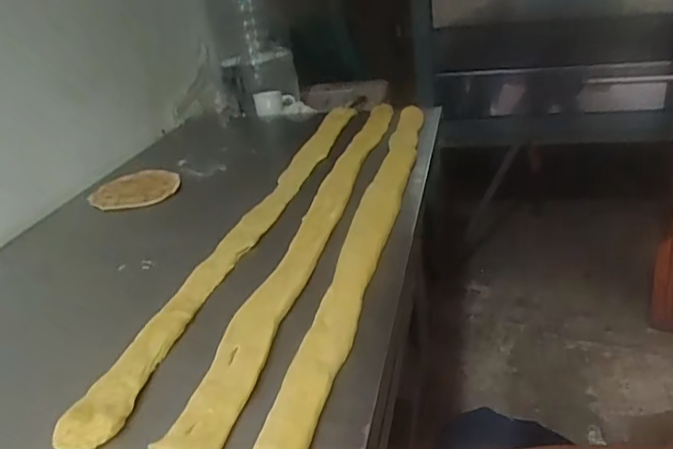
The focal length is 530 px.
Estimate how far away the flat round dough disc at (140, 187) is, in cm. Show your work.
Opposite edges: (89, 204), (180, 177)
True span: about 15.4 cm
Apparent span = sqrt((180 - 89)^2 + (204 - 177)^2) = 95 px
Depth = focal length * true span / apparent span = 530 * 15.4 / 95 = 85.9 cm
